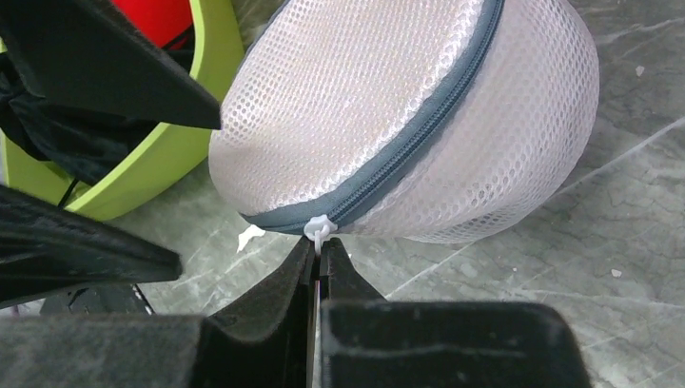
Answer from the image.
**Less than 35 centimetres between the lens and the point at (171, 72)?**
Yes.

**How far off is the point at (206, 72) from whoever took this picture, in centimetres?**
Roughly 28.3 centimetres.

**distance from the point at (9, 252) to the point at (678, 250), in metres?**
Roughly 0.268 metres.

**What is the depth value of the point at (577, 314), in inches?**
Roughly 8.4 inches.

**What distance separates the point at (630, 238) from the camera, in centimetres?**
Roughly 20.9 centimetres.

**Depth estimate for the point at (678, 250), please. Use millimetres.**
Roughly 199 millimetres.

